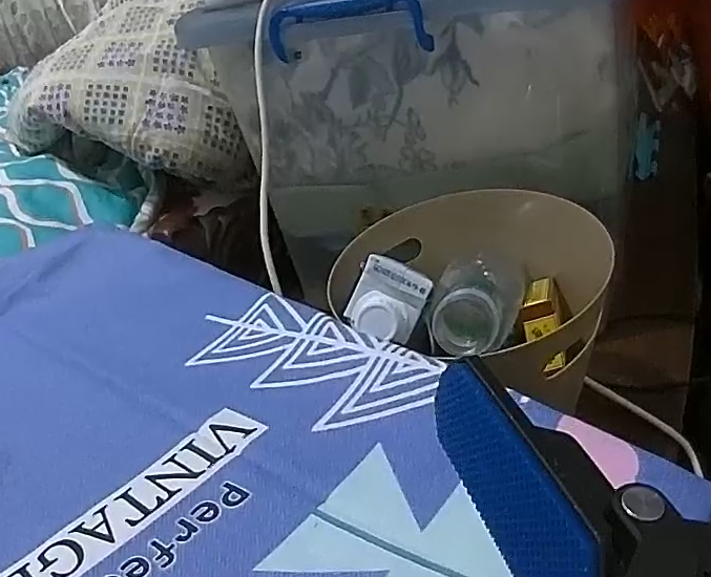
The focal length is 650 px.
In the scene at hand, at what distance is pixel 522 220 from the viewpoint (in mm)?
538

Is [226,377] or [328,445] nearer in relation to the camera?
[328,445]

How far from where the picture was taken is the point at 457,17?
1.612 ft

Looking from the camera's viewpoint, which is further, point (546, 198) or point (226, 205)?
point (226, 205)

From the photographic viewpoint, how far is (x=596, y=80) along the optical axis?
0.501 metres

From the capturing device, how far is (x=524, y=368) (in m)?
0.393

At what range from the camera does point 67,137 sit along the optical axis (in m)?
0.865

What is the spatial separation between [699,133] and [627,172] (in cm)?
49.7

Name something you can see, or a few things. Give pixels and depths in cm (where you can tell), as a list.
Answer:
- clear bottle [471, 312]
- small boxes [392, 306]: 40.6 cm

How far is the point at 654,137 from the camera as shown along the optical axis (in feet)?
3.237

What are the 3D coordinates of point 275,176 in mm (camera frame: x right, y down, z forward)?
(-86, -122, 696)

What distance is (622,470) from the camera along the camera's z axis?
0.273 metres

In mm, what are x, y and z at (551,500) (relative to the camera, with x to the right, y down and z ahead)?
(28, 29, 83)

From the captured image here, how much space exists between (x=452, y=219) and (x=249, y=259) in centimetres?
30.2

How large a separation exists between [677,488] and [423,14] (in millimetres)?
385

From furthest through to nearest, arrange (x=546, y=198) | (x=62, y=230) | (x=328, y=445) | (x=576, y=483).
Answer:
(x=62, y=230)
(x=546, y=198)
(x=328, y=445)
(x=576, y=483)

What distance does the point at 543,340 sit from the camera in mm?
386
